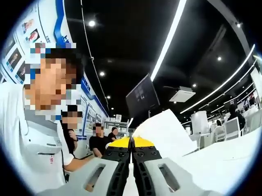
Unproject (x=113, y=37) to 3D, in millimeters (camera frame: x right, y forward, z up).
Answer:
(-432, 1690, 1512)

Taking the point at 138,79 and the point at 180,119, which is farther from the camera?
the point at 180,119

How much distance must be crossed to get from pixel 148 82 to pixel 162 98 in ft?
11.284

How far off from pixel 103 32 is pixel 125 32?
548mm

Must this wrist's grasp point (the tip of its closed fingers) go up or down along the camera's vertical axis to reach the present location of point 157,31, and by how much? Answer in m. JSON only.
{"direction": "up", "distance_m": 1.618}

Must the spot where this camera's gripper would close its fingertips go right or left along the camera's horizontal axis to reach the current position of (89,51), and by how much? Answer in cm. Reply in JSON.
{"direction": "left", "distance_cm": 110.2}

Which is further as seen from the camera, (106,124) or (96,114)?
(106,124)

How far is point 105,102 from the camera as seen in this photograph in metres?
4.791

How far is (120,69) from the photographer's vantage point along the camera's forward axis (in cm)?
267.3

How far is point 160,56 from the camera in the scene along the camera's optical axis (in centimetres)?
169.2

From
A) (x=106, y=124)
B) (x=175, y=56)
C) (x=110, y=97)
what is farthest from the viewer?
(x=106, y=124)

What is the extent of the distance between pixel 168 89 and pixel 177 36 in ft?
7.315

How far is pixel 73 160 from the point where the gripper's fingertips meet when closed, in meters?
0.518

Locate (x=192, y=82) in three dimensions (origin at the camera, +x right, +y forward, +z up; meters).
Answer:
(2.456, 2.767, 0.663)

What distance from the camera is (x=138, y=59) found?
2.287m

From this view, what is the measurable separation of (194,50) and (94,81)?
3595mm

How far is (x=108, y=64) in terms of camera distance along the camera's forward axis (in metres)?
2.494

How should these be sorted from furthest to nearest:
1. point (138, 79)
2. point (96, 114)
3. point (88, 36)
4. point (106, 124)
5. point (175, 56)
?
point (106, 124) → point (96, 114) → point (138, 79) → point (175, 56) → point (88, 36)

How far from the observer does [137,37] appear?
65.84 inches

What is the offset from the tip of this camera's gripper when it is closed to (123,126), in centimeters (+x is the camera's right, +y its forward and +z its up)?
(-48.1, 488.5, -161.7)

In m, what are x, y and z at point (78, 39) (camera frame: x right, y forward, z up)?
(-1.296, 1.434, 1.463)

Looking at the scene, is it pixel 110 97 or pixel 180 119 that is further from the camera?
pixel 180 119

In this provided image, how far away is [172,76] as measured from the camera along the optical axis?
8.785 ft

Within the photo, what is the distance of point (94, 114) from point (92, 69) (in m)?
1.790

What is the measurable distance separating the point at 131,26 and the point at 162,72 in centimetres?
172.6

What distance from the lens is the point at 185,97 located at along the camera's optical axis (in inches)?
122.49

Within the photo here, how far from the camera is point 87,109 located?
258.4 centimetres
